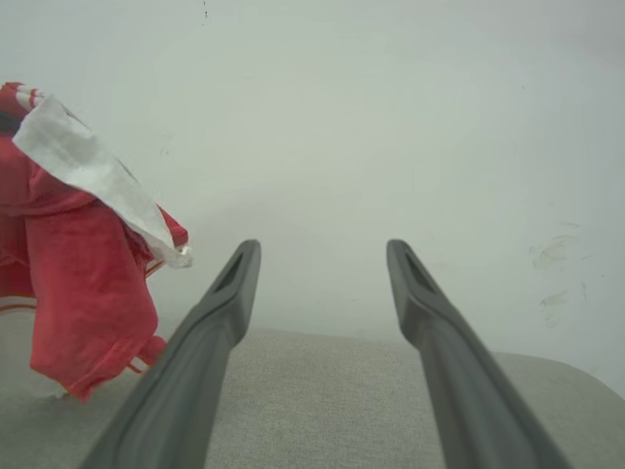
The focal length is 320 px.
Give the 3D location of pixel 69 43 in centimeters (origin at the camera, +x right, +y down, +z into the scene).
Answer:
(-47.8, -37.6, 60.5)

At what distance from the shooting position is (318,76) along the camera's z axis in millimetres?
556

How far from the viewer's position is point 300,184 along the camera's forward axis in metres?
0.605

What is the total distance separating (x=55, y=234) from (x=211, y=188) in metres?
0.421

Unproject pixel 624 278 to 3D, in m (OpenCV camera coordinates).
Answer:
(0.579, 0.082, 0.555)

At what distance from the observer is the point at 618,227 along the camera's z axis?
537mm

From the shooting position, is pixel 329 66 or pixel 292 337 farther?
pixel 329 66

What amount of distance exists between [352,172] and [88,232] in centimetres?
44.2

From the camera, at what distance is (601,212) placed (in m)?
0.536

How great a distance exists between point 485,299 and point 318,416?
43.9 cm

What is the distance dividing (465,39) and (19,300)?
67.2 centimetres

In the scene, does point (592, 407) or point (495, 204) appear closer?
point (592, 407)

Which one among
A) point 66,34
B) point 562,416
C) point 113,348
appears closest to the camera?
point 113,348

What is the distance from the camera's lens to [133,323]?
245mm

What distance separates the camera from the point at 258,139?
596 millimetres

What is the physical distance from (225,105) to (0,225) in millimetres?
440

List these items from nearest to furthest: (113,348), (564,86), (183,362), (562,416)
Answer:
(183,362), (113,348), (562,416), (564,86)

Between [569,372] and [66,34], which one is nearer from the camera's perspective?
[569,372]

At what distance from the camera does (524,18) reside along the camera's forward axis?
1.589 ft

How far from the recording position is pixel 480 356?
0.066m

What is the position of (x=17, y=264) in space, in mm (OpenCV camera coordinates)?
(-236, 24, 250)

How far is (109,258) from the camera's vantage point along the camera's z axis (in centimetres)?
23.5

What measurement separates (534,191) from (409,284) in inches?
23.46
